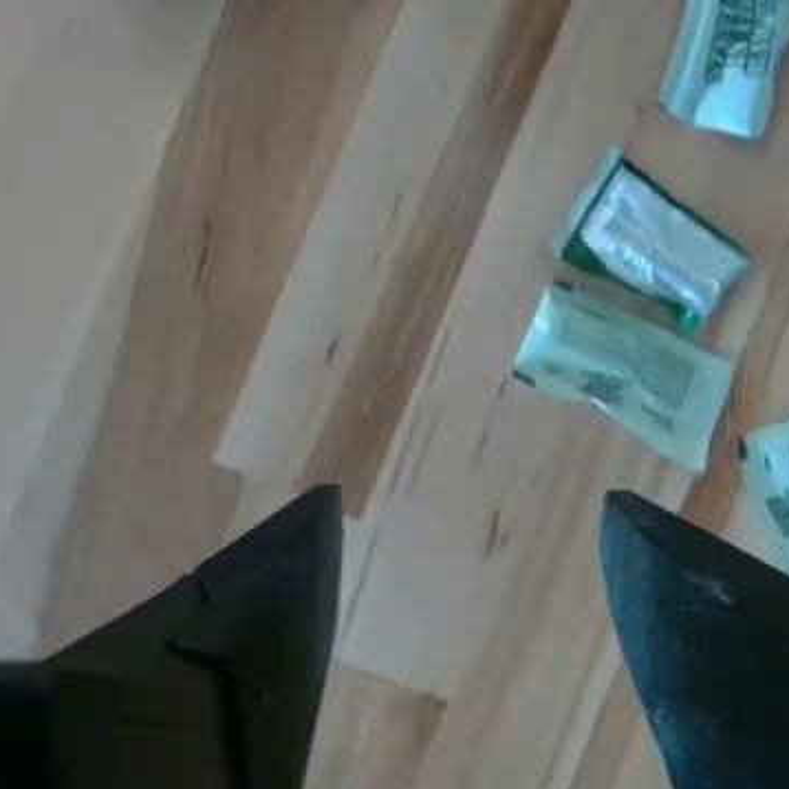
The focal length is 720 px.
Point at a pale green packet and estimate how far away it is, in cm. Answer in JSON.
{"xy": [748, 42], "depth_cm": 21.4}
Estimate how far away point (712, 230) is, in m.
0.212
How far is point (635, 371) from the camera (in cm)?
21.0
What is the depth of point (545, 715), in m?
0.211
